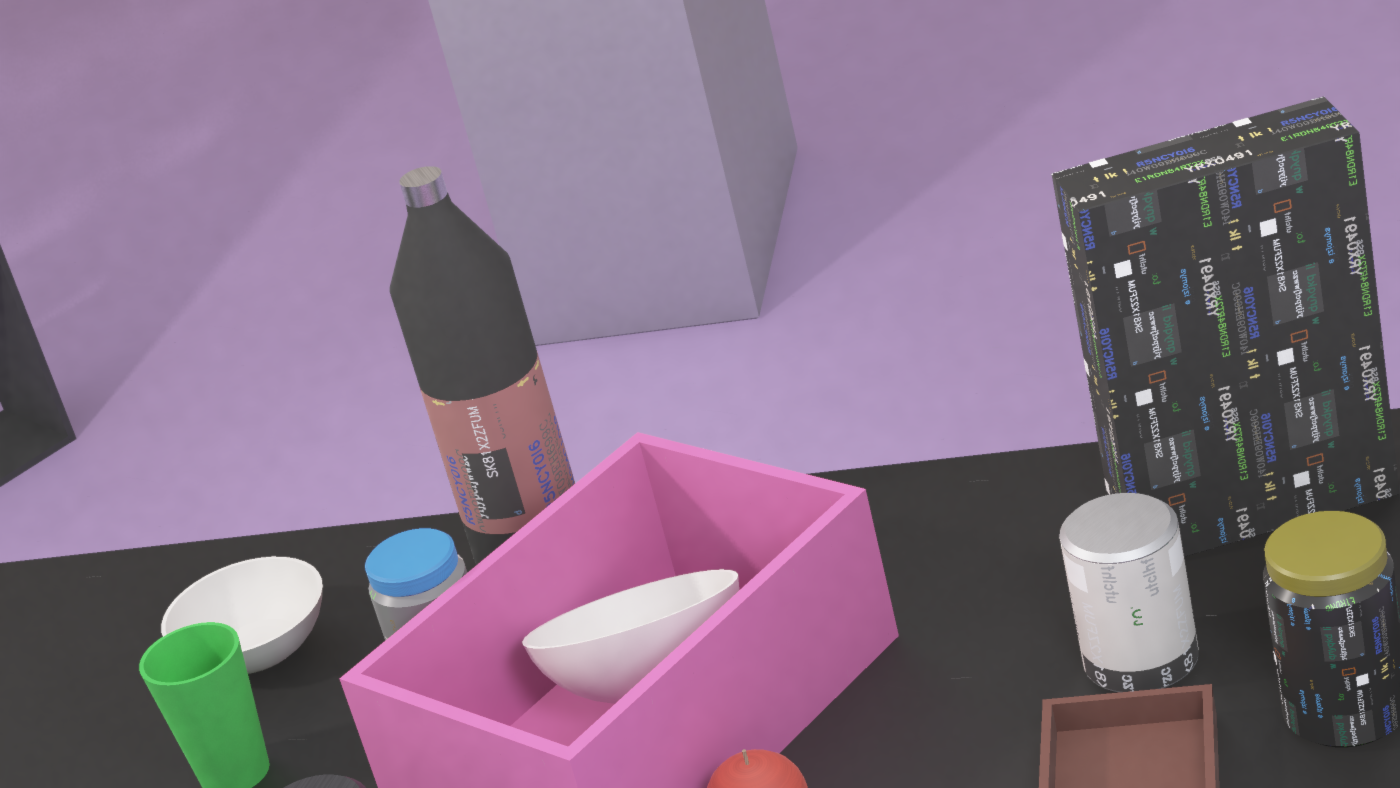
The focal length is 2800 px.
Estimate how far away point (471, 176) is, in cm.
412.5
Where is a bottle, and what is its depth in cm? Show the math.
Position in the image: (476, 367)
Edges: (416, 376), (533, 339)
Size in the image = √((533 − 416)² + (376 − 339)²) = 123 px
True size ≈ 8.7 cm
Distance from the camera = focal length × true size / size in the image = 2800 × 8.7 / 123 = 198.0 cm
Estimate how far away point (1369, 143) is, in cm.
361.0
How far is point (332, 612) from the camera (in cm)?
206.8
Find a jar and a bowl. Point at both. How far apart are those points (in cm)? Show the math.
Jar: pixel (1334, 628), depth ≈ 164.0 cm
Bowl: pixel (629, 649), depth ≈ 178.4 cm
Offset in the image plane ≈ 41.7 cm
Depth offset = 178.4 − 164.0 = 14.4 cm
Straight-line distance = √(offset in the image plane² + depth offset²) = √(41.7² + 14.4²) = 44.1 cm
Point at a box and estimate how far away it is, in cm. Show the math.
Position in the image: (1233, 322)
Edges: (1083, 356), (1378, 304)
Size in the image = √((1378 − 1083)² + (356 − 304)²) = 300 px
True size ≈ 19.4 cm
Distance from the camera = focal length × true size / size in the image = 2800 × 19.4 / 300 = 181.1 cm
